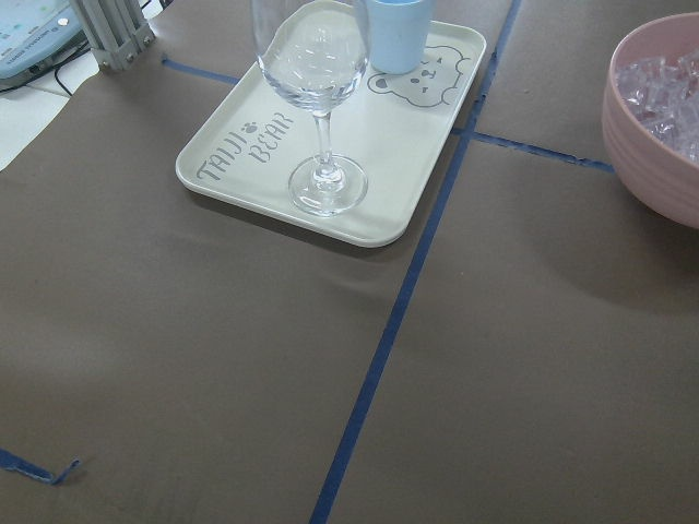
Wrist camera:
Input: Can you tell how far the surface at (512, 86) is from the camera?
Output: 51.9 cm
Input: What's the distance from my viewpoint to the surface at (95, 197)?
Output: 46.1 cm
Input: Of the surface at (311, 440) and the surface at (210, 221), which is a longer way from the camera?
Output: the surface at (210, 221)
